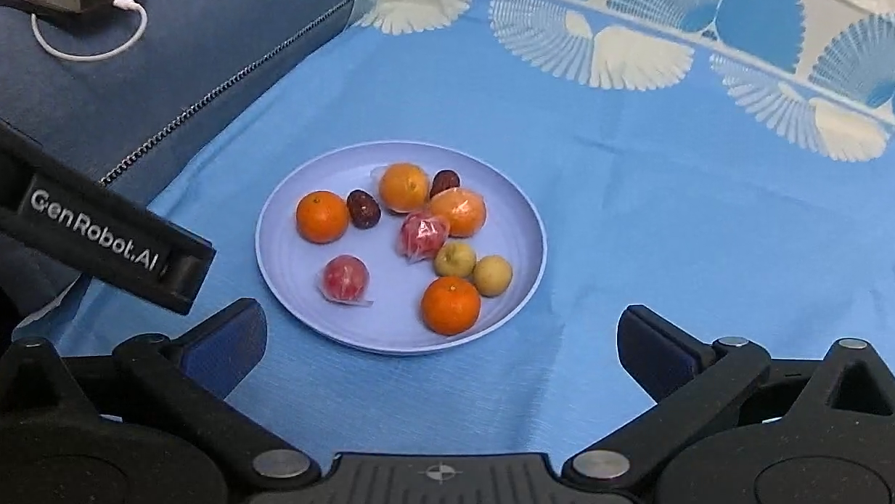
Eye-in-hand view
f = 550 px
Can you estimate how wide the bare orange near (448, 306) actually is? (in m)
0.036 m
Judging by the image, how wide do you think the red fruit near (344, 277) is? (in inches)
1.2 in
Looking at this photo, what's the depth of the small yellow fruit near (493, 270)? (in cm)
34.6 cm
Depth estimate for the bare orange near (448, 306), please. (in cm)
31.9 cm
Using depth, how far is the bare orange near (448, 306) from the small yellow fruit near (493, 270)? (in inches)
1.7 in
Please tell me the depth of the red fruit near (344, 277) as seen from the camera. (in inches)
13.0 in
